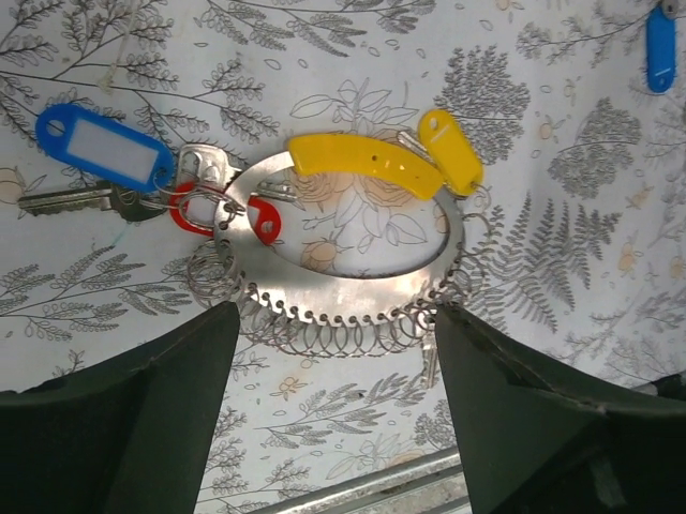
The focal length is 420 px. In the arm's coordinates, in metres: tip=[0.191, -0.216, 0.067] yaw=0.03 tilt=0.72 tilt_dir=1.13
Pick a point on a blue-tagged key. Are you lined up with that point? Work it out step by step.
Blue-tagged key: pixel (77, 136)
Going straight down, the gripper lands at: (292, 274)
Gap right in the picture ~ -0.082 m
Gap up in the picture ~ 0.061 m
Picture right, in the arm's axes = (cos(yaw), sin(yaw)) = (cos(0.03), sin(0.03)) = (1.000, 0.030)
Picture up, in the arm's axes = (-sin(yaw), cos(yaw)) = (-0.030, 1.000)
Move = gap right * picture right + gap up * picture up = -0.082 * (1.000, 0.030) + 0.061 * (-0.030, 1.000) = (-0.084, 0.059) m
Goal = tip + move = (0.191, -0.216) + (-0.084, 0.059) = (0.107, -0.157) m
Length of the move = sqrt((-0.084)**2 + 0.059**2) = 0.103 m
Lined up (within 0.02 m)? 0.103 >= 0.02, so no
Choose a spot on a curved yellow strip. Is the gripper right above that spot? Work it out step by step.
Curved yellow strip: pixel (317, 152)
Going straight down, the gripper lands at: (292, 274)
Gap right in the picture ~ 0.012 m
Gap up in the picture ~ 0.056 m
Picture right, in the arm's axes = (cos(yaw), sin(yaw)) = (cos(0.03), sin(0.03)) = (1.000, 0.030)
Picture up, in the arm's axes = (-sin(yaw), cos(yaw)) = (-0.030, 1.000)
Move = gap right * picture right + gap up * picture up = 0.012 * (1.000, 0.030) + 0.056 * (-0.030, 1.000) = (0.010, 0.056) m
Goal = tip + move = (0.191, -0.216) + (0.010, 0.056) = (0.201, -0.160) m
Length of the move = sqrt(0.010**2 + 0.056**2) = 0.057 m
Lined up (within 0.02 m)? 0.057 >= 0.02, so no
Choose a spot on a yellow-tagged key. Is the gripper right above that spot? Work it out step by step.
Yellow-tagged key: pixel (442, 136)
Going straight down, the gripper lands at: (292, 274)
Gap right in the picture ~ 0.078 m
Gap up in the picture ~ 0.065 m
Picture right, in the arm's axes = (cos(yaw), sin(yaw)) = (cos(0.03), sin(0.03)) = (1.000, 0.030)
Picture up, in the arm's axes = (-sin(yaw), cos(yaw)) = (-0.030, 1.000)
Move = gap right * picture right + gap up * picture up = 0.078 * (1.000, 0.030) + 0.065 * (-0.030, 1.000) = (0.076, 0.067) m
Goal = tip + move = (0.191, -0.216) + (0.076, 0.067) = (0.267, -0.149) m
Length of the move = sqrt(0.076**2 + 0.067**2) = 0.101 m
Lined up (within 0.02 m)? 0.101 >= 0.02, so no
